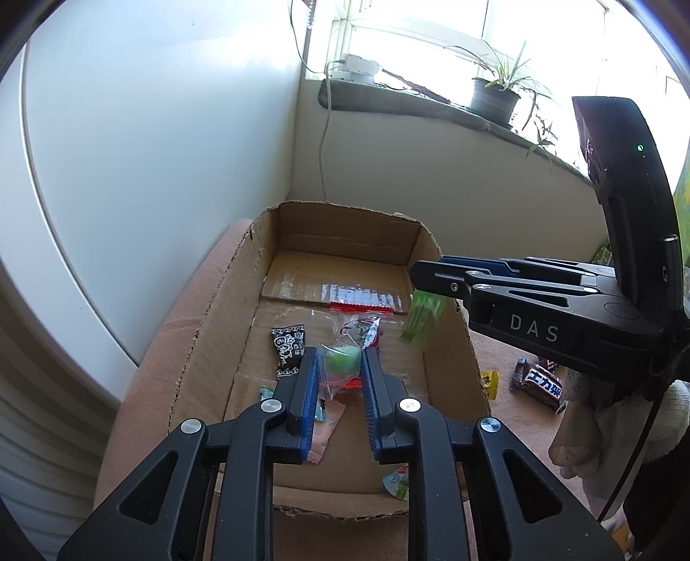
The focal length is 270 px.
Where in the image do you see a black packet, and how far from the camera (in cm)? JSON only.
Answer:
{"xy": [288, 345], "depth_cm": 20.3}

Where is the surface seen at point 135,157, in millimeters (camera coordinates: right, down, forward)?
(-154, -97, 137)

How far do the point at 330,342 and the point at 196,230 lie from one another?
0.197m

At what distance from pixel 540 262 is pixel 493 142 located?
0.609 m

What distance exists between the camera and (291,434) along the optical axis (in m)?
0.070

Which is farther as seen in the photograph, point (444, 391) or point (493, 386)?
point (493, 386)

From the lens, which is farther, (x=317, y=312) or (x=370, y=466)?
(x=317, y=312)

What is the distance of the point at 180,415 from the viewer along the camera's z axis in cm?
10.9

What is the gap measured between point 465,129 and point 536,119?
0.642 ft

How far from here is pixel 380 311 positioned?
25.3 cm

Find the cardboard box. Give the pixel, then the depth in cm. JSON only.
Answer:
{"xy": [215, 310], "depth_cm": 16.2}

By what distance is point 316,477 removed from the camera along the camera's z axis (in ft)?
0.460

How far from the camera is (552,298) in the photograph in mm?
73

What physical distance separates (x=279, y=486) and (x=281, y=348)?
4.13 inches

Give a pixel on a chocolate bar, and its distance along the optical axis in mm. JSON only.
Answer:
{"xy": [538, 386], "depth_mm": 193}

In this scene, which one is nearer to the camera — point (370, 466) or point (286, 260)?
point (370, 466)

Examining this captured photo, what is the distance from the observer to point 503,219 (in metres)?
0.675

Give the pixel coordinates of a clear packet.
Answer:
[343, 364]

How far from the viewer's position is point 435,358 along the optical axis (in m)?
0.203

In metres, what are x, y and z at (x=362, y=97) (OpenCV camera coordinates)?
(0.054, -0.452, 0.515)

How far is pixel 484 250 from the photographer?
75.2 cm

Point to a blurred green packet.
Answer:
[422, 319]
